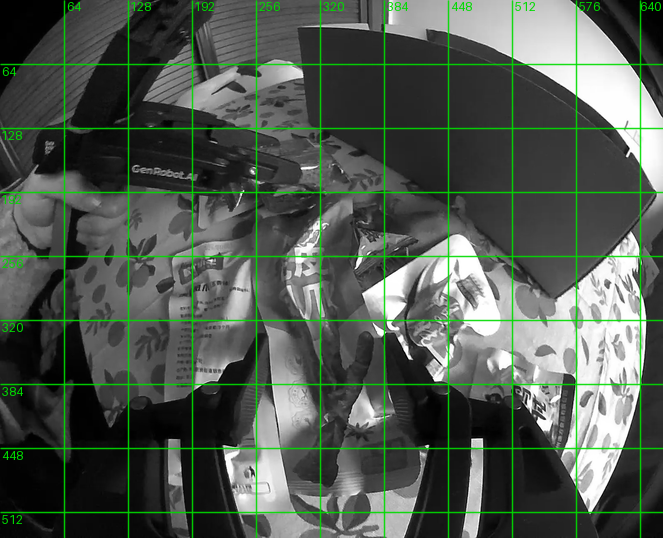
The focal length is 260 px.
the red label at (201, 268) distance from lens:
6.3 inches.
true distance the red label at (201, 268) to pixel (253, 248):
1.8 inches.
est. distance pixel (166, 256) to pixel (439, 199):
8.8 inches.
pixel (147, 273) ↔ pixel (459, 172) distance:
9.7 inches.
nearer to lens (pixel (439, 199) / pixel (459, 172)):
Pixel (459, 172).
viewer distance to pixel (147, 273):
6.5 inches.
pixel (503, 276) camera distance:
6.0 inches.
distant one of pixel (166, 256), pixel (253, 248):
Pixel (166, 256).
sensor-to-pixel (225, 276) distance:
6.0 inches.
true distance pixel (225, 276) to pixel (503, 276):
7.5 inches.
